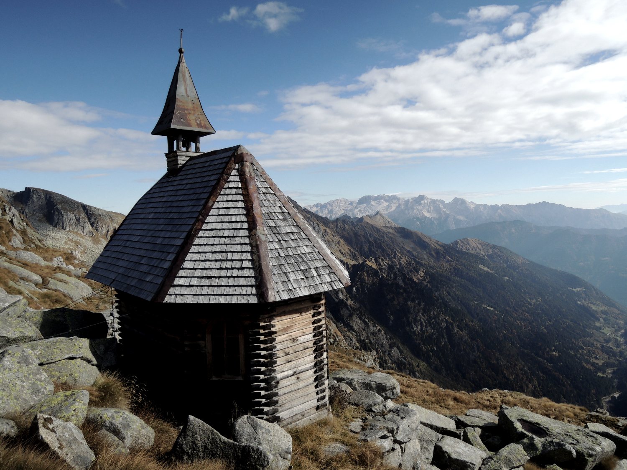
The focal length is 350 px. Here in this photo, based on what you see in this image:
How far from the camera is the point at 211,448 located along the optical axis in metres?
8.17

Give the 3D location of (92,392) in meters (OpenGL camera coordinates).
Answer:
(-6.52, -4.65, -10.23)

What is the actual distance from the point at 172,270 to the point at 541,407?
2703 cm

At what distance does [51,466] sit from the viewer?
5.47 metres

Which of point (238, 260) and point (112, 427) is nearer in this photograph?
point (112, 427)

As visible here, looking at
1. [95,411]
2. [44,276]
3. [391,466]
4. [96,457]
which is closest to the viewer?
[96,457]

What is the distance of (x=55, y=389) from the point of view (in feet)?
31.3

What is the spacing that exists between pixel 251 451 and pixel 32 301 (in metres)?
25.1

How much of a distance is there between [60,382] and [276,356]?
20.5 ft

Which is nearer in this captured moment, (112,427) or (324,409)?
(112,427)

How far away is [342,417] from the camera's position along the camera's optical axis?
517 inches

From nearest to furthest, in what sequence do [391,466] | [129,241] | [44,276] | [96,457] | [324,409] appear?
[96,457] < [391,466] < [324,409] < [129,241] < [44,276]

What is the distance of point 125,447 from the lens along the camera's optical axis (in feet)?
25.9

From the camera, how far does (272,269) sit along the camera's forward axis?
37.2 ft

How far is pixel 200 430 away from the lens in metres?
8.26

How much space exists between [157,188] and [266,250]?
29.9 feet

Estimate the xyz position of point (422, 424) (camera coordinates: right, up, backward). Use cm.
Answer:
(486, -846, -1550)

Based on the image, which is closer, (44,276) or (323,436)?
(323,436)

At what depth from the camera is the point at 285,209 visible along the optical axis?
13625 mm

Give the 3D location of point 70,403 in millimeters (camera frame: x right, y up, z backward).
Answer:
(-5457, -3782, -7789)

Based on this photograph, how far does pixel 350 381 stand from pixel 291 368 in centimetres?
821

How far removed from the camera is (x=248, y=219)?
12.2 meters

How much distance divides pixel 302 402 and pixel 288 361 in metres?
1.73
